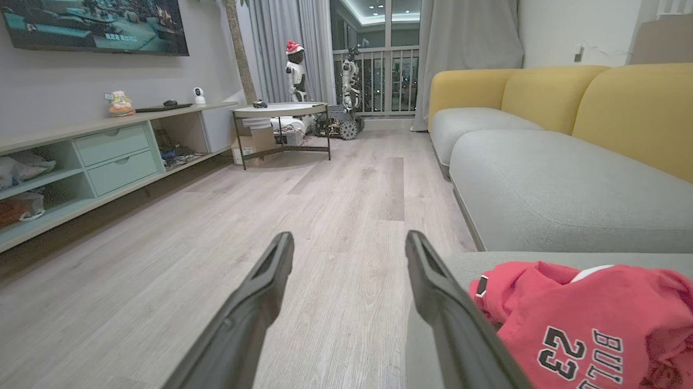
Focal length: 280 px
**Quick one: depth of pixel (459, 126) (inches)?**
about 68.3in

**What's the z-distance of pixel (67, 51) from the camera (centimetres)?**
about 147.7cm

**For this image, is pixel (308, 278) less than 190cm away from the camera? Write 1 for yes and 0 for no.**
1

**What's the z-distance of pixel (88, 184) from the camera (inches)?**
about 53.7in

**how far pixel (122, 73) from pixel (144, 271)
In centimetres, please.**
about 143.7cm

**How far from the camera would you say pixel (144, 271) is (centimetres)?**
about 112.0cm

